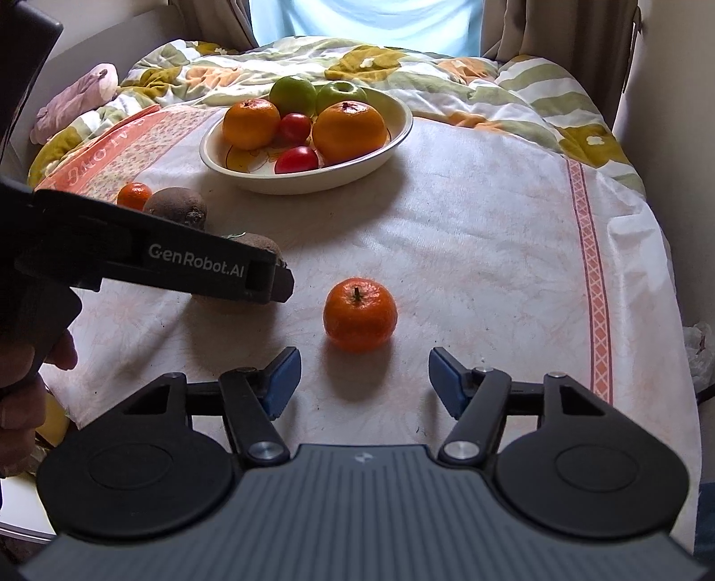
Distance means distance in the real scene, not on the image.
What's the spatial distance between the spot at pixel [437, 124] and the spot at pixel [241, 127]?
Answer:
21.3 centimetres.
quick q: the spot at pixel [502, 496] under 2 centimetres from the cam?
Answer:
No.
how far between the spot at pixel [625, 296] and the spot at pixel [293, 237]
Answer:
24.7 centimetres.
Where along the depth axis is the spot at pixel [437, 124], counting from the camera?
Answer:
34.5 centimetres.
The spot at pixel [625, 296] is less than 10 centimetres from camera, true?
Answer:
No.
